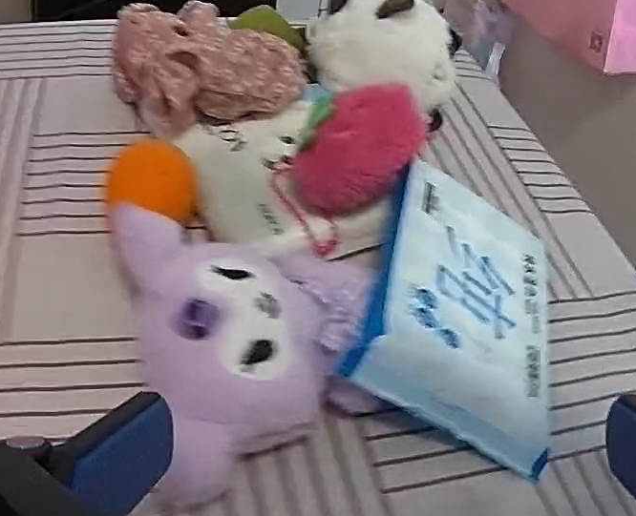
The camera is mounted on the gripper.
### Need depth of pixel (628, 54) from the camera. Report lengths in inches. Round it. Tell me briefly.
Along the camera's viewing axis, pixel (628, 54) is 34 inches out.

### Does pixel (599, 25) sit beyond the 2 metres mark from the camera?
Nope

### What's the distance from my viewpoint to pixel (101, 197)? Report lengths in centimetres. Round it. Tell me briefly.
The distance from the camera to pixel (101, 197) is 32 centimetres.

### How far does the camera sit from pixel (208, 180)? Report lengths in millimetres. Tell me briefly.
Pixel (208, 180) appears at a camera distance of 308 millimetres.

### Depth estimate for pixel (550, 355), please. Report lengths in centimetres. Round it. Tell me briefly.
Measured from the camera, pixel (550, 355) is 28 centimetres away.

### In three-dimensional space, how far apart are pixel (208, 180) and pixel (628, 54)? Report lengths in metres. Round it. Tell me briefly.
As the crow flies, pixel (208, 180) to pixel (628, 54) is 0.77 metres.

